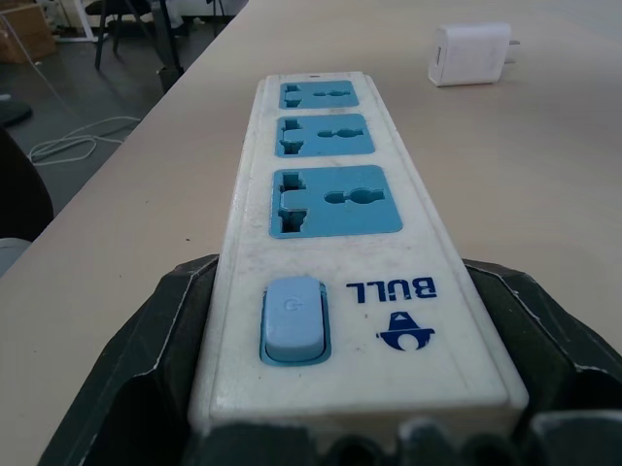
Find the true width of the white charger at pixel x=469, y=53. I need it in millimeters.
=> Something like 48 mm.
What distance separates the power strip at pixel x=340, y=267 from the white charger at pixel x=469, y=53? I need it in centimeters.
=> I get 22.6 cm.
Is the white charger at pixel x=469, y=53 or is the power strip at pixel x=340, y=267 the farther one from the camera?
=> Farther: the white charger
